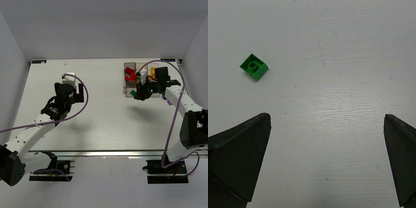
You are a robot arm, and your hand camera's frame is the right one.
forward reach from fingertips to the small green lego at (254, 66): 18.6 cm
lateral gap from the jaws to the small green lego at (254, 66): 13.6 cm to the left
